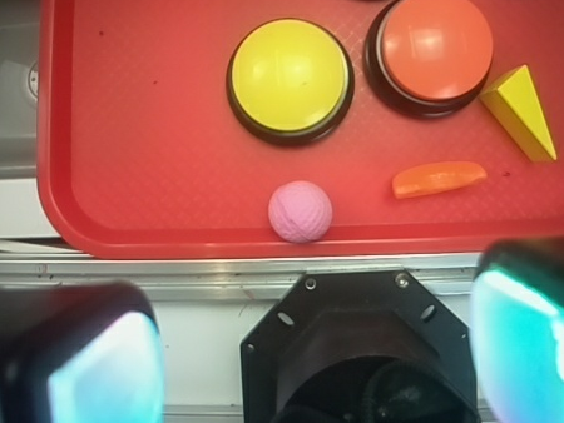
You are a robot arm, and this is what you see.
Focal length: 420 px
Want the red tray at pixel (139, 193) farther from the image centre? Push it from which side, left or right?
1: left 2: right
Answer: 2
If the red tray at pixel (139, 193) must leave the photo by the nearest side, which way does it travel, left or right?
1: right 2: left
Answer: 2
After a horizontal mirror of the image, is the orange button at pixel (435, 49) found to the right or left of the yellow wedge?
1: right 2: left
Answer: 1
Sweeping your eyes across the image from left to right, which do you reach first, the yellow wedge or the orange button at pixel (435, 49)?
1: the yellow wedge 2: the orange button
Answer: 2
